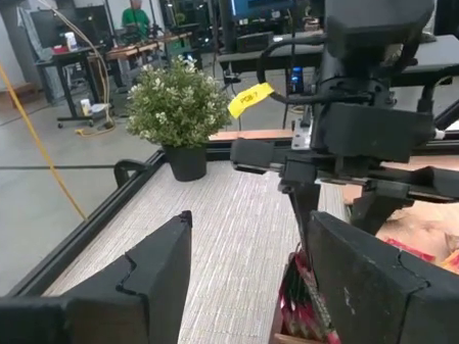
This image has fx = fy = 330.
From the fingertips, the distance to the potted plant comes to 440 mm.
